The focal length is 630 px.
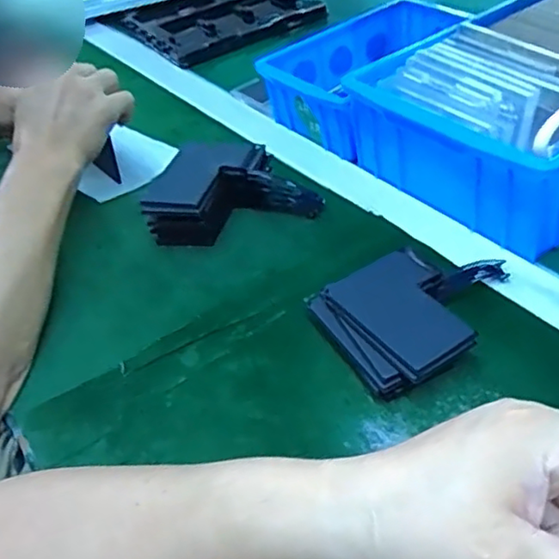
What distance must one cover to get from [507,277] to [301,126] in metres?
0.277

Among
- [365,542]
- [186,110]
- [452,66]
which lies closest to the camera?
[365,542]

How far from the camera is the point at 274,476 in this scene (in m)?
0.236

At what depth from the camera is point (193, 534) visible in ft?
0.759

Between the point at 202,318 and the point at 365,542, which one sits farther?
the point at 202,318

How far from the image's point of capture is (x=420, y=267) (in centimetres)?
41.2

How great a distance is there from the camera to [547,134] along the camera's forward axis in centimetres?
42.0

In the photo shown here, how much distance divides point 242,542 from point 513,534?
9.5 cm

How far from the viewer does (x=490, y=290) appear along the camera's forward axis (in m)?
0.409

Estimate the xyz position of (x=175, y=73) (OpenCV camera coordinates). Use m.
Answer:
(-0.128, -0.255, 0.808)

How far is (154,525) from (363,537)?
0.084 m

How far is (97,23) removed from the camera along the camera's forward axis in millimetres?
938

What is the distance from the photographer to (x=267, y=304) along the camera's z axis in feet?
1.438

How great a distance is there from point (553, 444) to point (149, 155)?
1.722ft

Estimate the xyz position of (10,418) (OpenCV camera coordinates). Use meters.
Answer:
(-0.168, 0.088, 0.403)

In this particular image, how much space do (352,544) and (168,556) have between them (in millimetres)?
72

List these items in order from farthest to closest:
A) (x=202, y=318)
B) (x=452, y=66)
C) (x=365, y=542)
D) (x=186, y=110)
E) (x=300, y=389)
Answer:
(x=186, y=110) > (x=452, y=66) > (x=202, y=318) > (x=300, y=389) > (x=365, y=542)

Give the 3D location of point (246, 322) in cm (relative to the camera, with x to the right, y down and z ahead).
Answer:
(-2.2, 3.0, 42.8)

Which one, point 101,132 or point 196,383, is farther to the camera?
point 101,132

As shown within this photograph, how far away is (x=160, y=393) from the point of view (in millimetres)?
395

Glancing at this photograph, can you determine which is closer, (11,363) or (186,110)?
(11,363)

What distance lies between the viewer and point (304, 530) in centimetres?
21.6

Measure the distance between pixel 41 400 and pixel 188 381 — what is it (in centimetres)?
9.6
